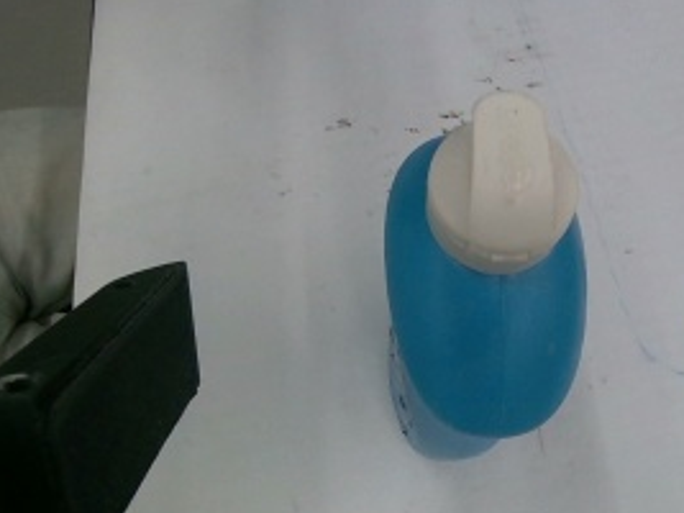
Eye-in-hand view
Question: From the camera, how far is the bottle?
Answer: approximately 11.6cm

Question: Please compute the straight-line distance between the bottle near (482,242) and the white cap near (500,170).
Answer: approximately 1.5cm

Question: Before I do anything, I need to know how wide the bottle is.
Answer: approximately 4.9cm

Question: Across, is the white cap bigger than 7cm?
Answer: no

